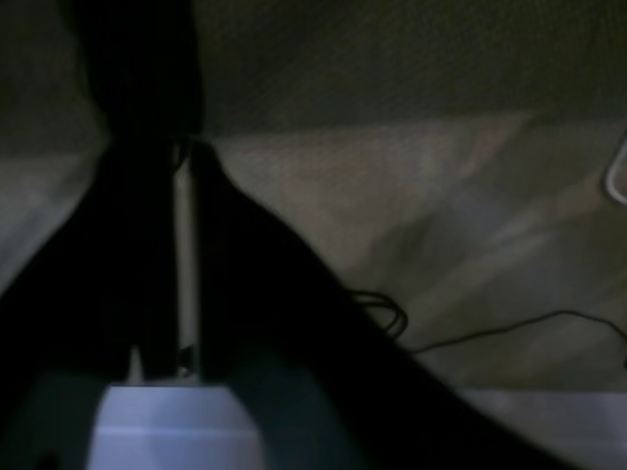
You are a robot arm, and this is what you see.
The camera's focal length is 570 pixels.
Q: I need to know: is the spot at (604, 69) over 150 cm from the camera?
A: no
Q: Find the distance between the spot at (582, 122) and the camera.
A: 73.2 cm
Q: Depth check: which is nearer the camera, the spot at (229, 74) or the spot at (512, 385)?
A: the spot at (229, 74)
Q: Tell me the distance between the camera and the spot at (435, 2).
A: 59.6 cm
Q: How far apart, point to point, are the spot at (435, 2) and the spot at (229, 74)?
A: 21.6 cm
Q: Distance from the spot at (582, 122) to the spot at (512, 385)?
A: 63.8 cm
